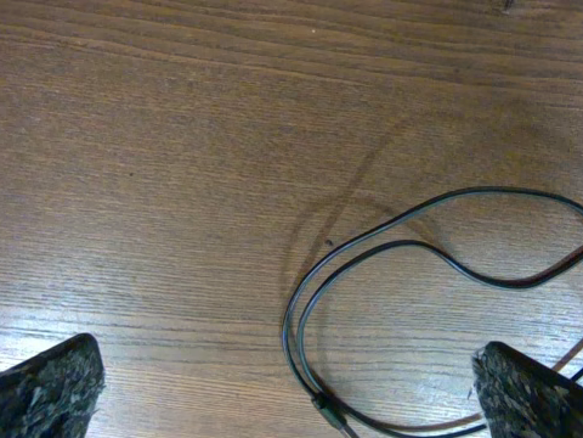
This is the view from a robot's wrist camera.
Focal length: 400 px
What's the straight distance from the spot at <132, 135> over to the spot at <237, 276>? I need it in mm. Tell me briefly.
The distance separating the spot at <132, 135> and the spot at <237, 276> is roughly 92 mm.

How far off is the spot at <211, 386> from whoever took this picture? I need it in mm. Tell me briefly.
In camera coordinates, the spot at <211, 386> has a depth of 238 mm.

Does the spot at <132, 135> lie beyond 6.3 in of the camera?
yep

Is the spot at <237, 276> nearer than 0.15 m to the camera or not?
nope

